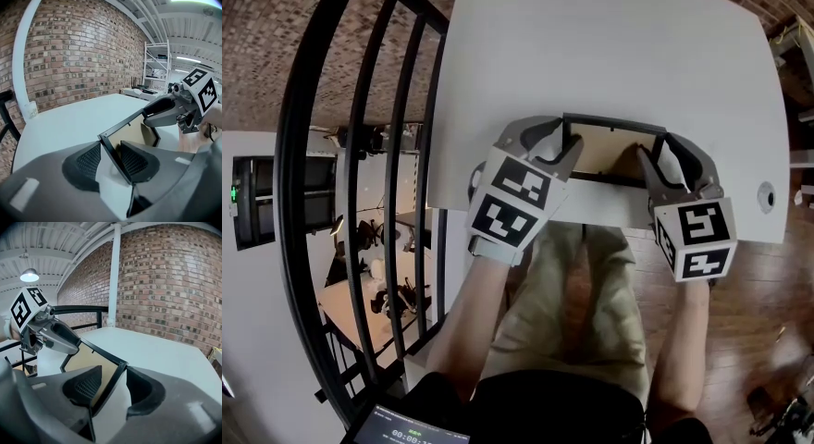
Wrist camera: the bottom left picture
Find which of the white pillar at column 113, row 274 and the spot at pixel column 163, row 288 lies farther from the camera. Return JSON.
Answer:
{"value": "white pillar at column 113, row 274"}
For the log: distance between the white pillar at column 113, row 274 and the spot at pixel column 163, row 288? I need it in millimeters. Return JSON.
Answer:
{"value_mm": 557}
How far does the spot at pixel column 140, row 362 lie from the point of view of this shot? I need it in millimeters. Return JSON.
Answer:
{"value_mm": 203}
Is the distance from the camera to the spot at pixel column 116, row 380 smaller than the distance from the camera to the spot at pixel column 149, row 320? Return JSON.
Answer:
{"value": true}
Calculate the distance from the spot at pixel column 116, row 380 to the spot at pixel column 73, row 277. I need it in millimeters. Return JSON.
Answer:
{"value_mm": 2585}
